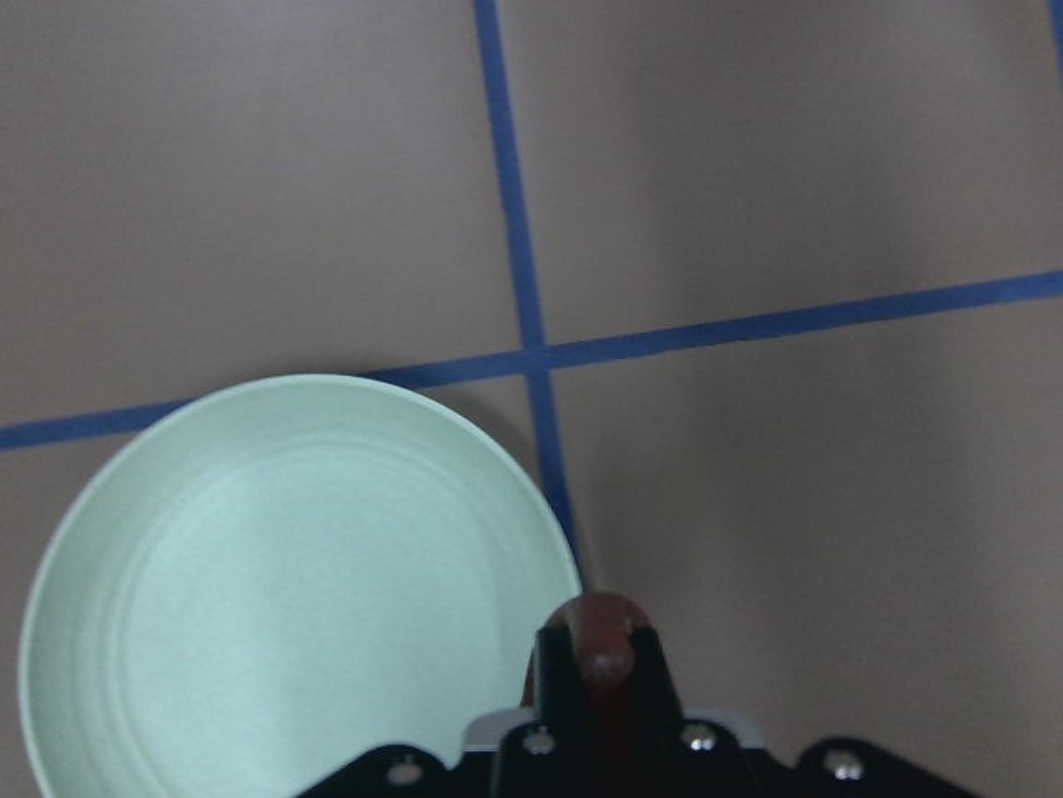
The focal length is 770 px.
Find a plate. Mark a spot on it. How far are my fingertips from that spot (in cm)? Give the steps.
Where the fingertips would meet: pixel (595, 677), depth ≈ 16.0 cm
Plate: pixel (311, 574), depth ≈ 30.0 cm
Ahead = object depth - fingertip depth = 30.0 - 16.0 = 14.0 cm
Right of the fingertips ≈ -10.1 cm
Down from the fingertips ≈ 1.0 cm
Total distance = sqrt(ahead^2 + right^2 + down^2) = sqrt(14.0^2 + (-10.1)^2 + 1.0^2) = 17.3 cm
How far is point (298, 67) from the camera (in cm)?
31.9
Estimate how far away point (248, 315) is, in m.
0.311
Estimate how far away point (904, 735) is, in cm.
30.9
